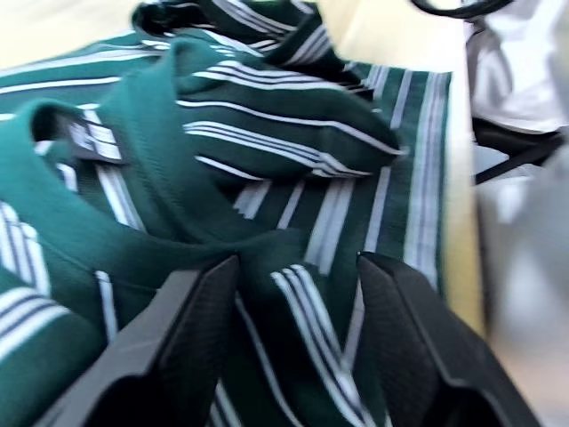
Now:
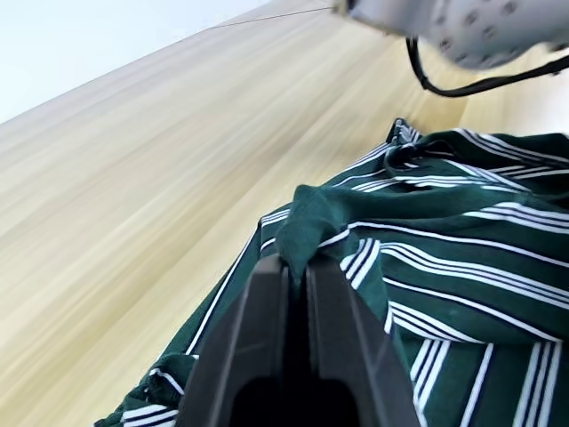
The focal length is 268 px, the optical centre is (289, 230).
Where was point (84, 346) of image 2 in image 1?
out of view
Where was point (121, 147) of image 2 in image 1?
out of view
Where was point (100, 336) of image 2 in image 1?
out of view
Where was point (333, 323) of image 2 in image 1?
on the gripper
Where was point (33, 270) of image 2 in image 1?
out of view
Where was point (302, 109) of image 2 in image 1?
out of view
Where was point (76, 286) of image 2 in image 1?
out of view
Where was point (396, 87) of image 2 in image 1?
out of view
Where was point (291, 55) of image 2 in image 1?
out of view
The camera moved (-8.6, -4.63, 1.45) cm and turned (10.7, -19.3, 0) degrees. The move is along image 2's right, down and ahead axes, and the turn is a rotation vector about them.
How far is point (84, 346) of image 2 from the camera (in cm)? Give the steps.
Same point in image 1: out of view, so can't triangulate
Estimated depth ≈ 15.9 cm
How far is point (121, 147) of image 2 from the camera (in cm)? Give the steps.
Same point in image 1: out of view, so can't triangulate
Estimated depth ≈ 35.2 cm
